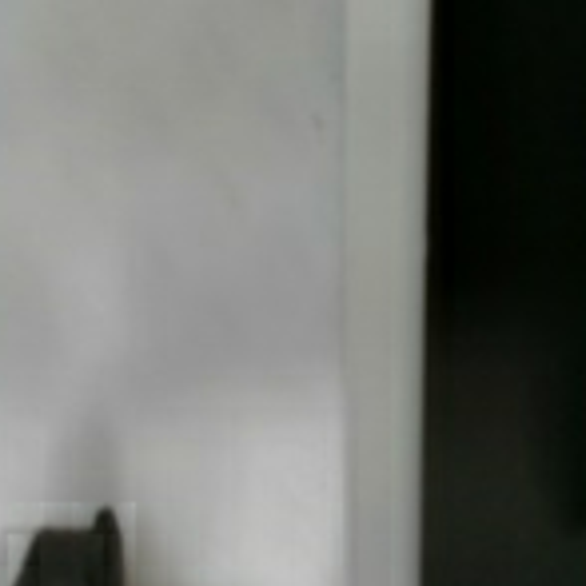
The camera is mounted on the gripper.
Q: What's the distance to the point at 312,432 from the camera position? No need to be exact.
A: 9 cm
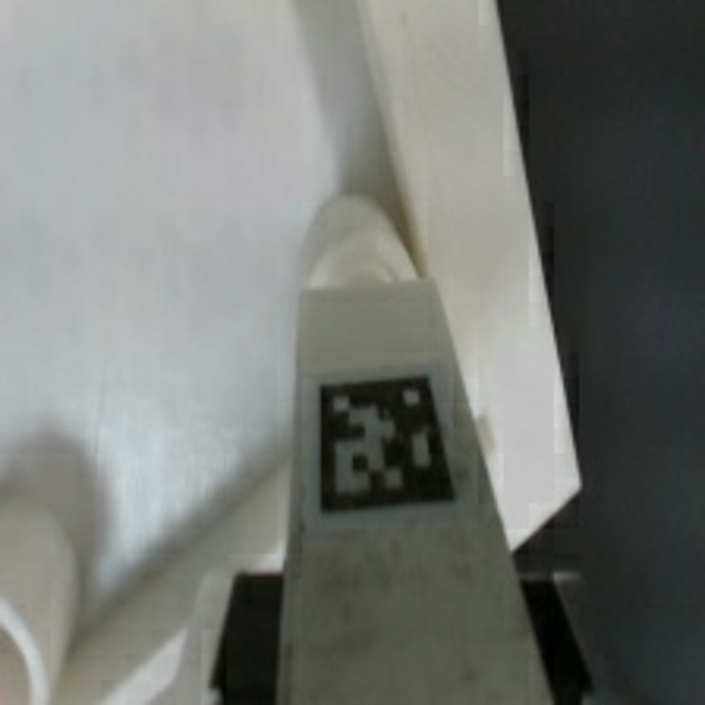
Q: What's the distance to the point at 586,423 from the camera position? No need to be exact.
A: 17 cm
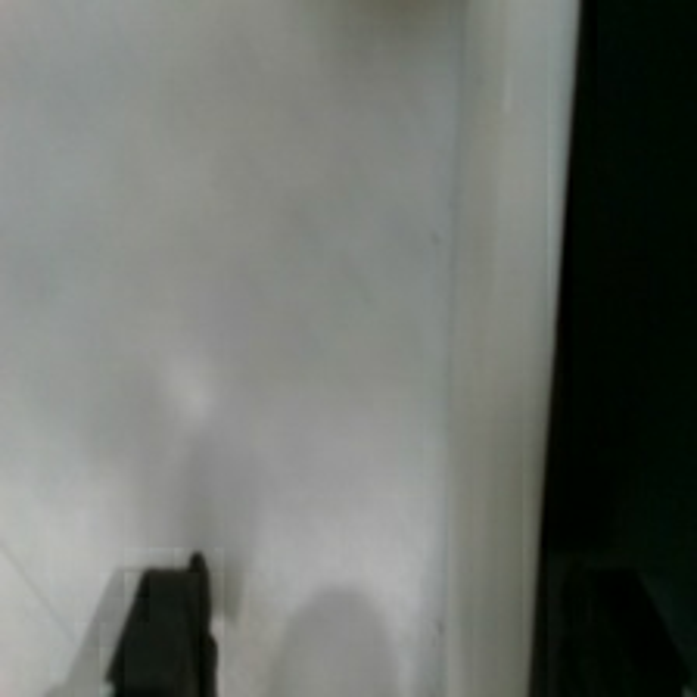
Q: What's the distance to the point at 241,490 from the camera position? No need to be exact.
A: 9 cm
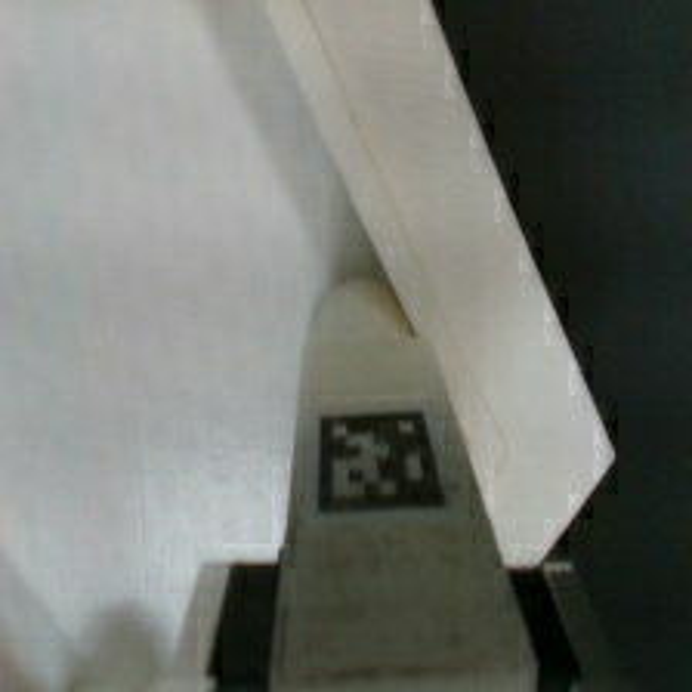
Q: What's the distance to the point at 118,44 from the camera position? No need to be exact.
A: 13 cm
